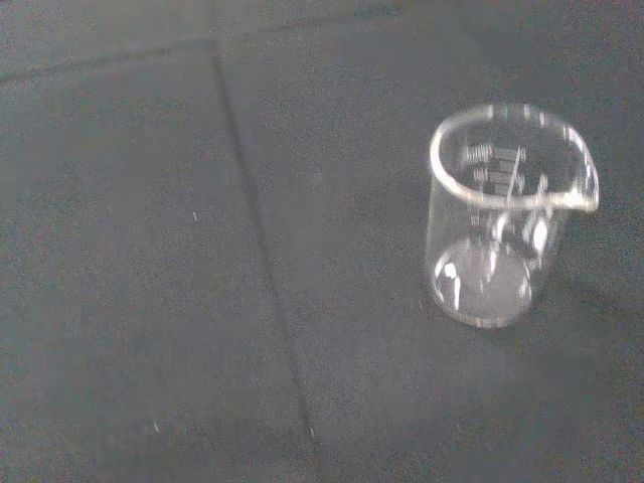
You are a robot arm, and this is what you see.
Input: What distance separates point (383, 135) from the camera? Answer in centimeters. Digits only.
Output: 45.6
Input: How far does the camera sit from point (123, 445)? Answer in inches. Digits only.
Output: 12.3
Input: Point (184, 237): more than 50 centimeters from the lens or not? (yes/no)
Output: no
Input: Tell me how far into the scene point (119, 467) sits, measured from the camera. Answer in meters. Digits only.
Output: 0.306
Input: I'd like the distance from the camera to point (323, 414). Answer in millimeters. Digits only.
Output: 317
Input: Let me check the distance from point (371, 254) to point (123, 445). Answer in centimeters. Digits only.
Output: 17.6
